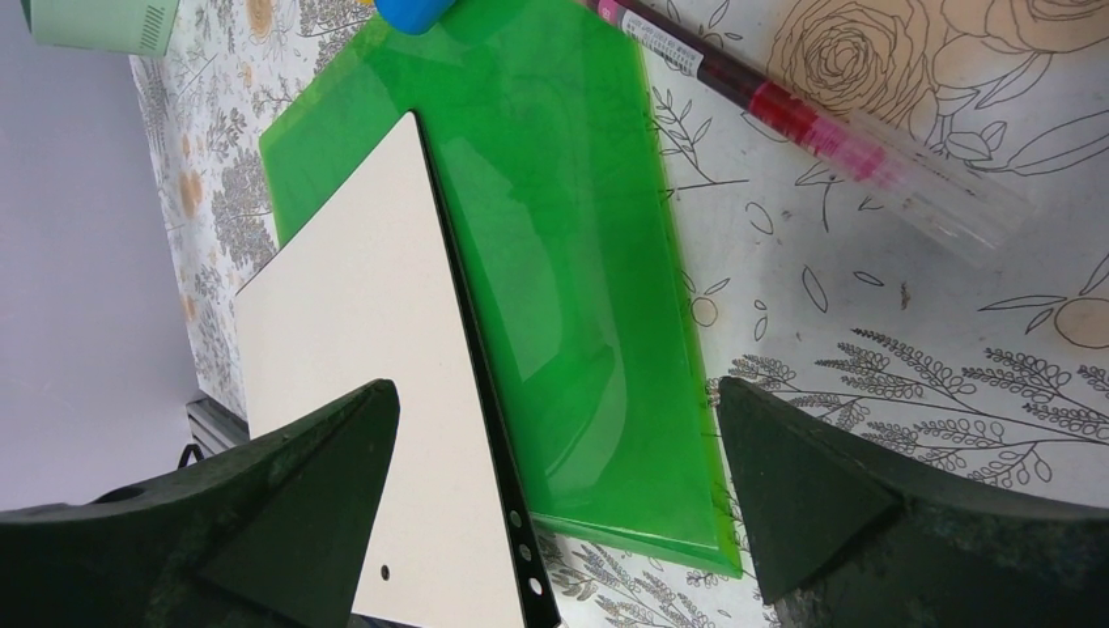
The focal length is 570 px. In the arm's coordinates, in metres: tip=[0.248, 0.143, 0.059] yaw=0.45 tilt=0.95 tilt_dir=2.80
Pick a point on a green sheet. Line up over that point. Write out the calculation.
Green sheet: at (521, 84)
Spot straight below the gripper: (672, 346)
Gap right in the picture: about -0.070 m
Gap up in the picture: about 0.087 m
Picture right, in the arm's axes = (cos(yaw), sin(yaw)) = (cos(0.45), sin(0.45)) = (0.900, 0.435)
Picture up, in the arm's axes = (-sin(yaw), cos(yaw)) = (-0.435, 0.900)
Move = gap right * picture right + gap up * picture up = -0.070 * (0.900, 0.435) + 0.087 * (-0.435, 0.900) = (-0.101, 0.048) m
Goal = tip + move = (0.248, 0.143) + (-0.101, 0.048) = (0.147, 0.191) m
Distance to move = sqrt((-0.101)^2 + 0.048^2) = 0.112 m
Lined up before the move (within 0.02 m)? 0.112 >= 0.02, so no
